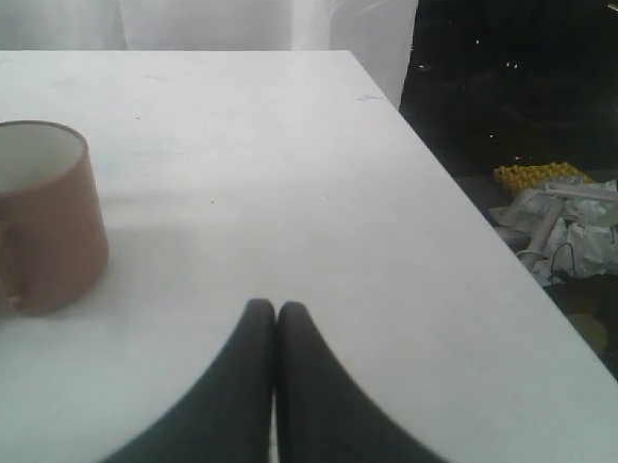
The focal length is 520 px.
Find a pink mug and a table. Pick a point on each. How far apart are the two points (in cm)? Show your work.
Pink mug: at (24, 215), depth: about 28.5 cm
Table: at (287, 159), depth: about 50.9 cm
Gap across the image: about 15.4 cm
Depth gap = 50.9 - 28.5 = 22.4 cm
Total distance = sqrt(gap across the image^2 + depth gap^2) = sqrt(15.4^2 + 22.4^2) = 27.2 cm
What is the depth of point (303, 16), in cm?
85.3
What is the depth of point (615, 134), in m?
2.16
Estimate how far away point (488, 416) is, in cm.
29.0
